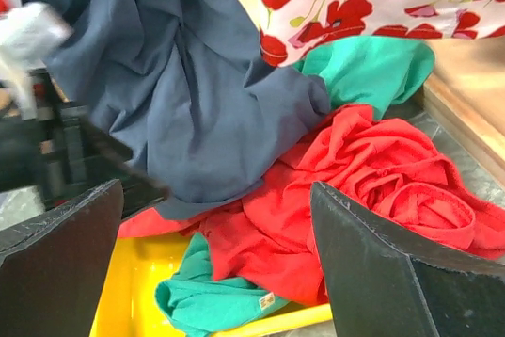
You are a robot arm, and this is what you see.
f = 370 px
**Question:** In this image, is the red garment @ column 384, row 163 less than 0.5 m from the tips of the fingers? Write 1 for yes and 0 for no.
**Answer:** 1

